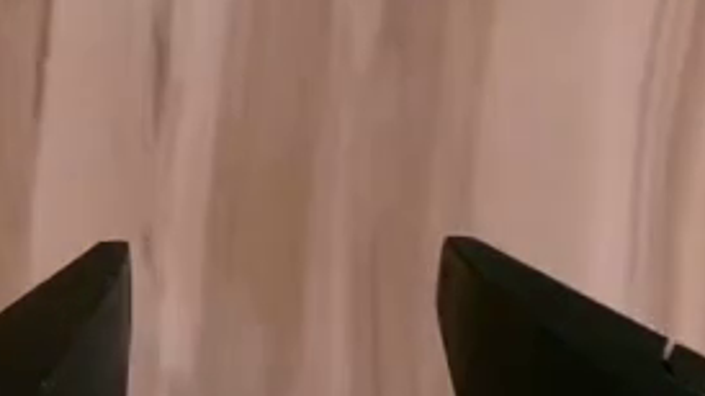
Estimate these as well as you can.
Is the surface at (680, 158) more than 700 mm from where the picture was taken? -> No.
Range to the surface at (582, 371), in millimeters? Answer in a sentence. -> Relative to the camera, the surface at (582, 371) sits at a depth of 77 mm.
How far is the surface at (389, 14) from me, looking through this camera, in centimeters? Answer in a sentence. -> Along the camera's viewing axis, the surface at (389, 14) is 26.6 cm out.
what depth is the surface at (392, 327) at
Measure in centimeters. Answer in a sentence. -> The z-distance from the camera to the surface at (392, 327) is 27.1 cm.
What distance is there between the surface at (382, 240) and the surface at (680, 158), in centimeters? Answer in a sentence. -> The distance from the surface at (382, 240) to the surface at (680, 158) is 9.8 cm.
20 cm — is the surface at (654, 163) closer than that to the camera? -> No.
